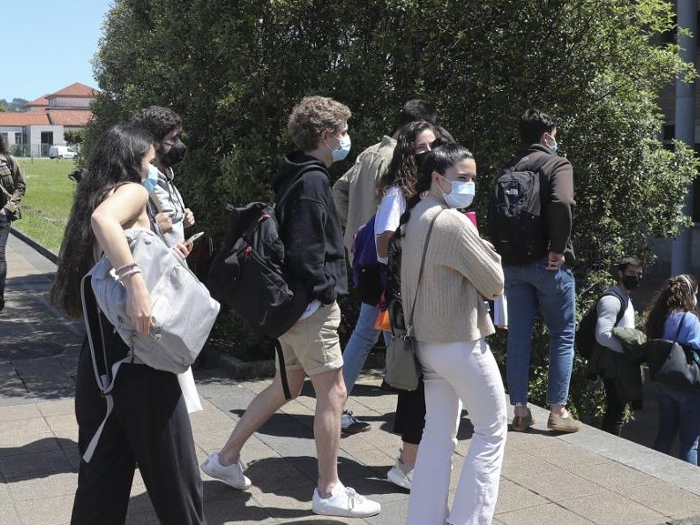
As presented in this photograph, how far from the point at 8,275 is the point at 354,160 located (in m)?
8.15

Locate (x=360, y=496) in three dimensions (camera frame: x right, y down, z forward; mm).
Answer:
(47, 1099, 4723)

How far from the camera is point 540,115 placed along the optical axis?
589cm

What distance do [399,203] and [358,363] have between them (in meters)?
1.27

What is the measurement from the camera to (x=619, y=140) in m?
9.17

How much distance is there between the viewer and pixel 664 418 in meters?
7.14

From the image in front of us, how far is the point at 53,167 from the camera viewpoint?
73.5 meters

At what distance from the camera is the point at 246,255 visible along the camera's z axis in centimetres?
428

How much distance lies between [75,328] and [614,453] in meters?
6.29

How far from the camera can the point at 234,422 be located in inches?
250

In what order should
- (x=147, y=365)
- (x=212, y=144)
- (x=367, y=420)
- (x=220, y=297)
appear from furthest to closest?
(x=212, y=144)
(x=367, y=420)
(x=220, y=297)
(x=147, y=365)

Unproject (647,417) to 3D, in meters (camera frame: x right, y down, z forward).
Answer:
(3.69, 1.92, 12.31)

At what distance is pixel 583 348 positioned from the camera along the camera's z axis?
7375mm

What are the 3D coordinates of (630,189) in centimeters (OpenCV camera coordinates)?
(266, -69, 945)

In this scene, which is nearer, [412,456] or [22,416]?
[412,456]

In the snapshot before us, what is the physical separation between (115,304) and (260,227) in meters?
1.08

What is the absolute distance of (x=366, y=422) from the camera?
6.23m

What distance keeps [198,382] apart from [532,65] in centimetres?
398

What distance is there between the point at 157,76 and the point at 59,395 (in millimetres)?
2946

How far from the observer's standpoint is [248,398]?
22.9 feet

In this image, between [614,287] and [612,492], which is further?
[614,287]

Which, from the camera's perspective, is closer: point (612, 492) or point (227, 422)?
point (612, 492)

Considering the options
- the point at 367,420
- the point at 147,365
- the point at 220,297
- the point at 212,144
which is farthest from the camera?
the point at 212,144
